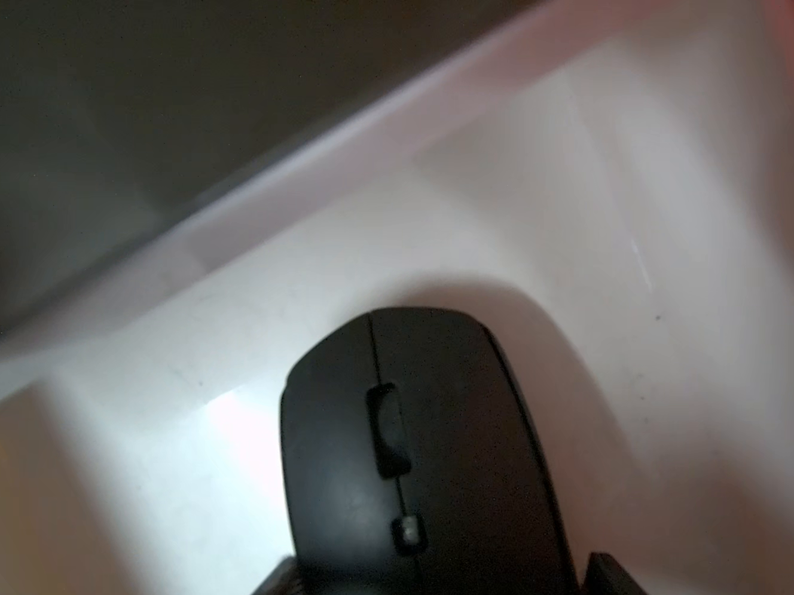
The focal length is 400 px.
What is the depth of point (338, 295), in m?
0.104
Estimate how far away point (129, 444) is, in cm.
11.4
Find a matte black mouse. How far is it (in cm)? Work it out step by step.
Pixel: (414, 497)
Opposite edges: (295, 557), (553, 491)
Size in the image = √((553 − 295)² + (557 − 491)²) = 266 px
True size ≈ 5.5 cm
Distance = focal length × true size / size in the image = 400 × 5.5 / 266 = 8.3 cm
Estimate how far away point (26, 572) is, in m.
0.112
